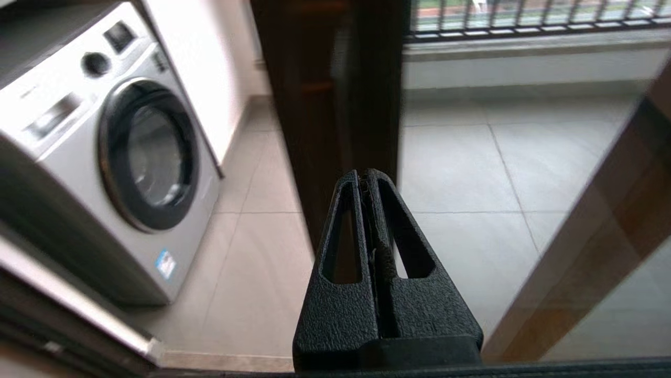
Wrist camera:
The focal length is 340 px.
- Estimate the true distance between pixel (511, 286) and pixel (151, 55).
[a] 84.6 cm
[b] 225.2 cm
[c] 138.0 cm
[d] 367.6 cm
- c
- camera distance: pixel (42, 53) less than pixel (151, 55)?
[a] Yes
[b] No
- a
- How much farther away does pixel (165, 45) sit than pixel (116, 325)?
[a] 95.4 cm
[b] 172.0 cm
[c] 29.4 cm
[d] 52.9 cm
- c
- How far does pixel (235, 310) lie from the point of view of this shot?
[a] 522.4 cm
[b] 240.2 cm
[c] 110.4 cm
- c
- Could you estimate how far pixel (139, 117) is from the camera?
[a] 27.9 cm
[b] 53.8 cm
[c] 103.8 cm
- c
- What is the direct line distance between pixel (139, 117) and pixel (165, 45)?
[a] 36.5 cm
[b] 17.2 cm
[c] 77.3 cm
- a
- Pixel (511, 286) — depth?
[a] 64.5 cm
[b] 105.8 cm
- b
